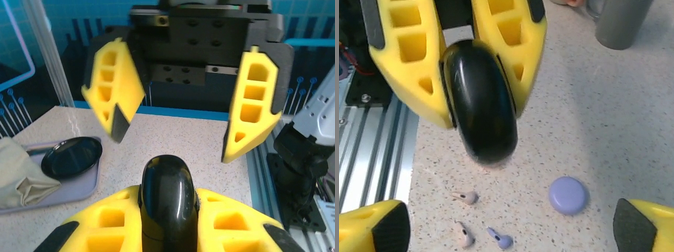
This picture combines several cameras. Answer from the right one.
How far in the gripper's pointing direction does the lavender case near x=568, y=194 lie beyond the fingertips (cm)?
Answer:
About 21.7 cm
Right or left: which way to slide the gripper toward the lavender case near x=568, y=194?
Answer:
Right
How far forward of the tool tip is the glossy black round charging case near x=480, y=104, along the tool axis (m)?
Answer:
About 0.014 m
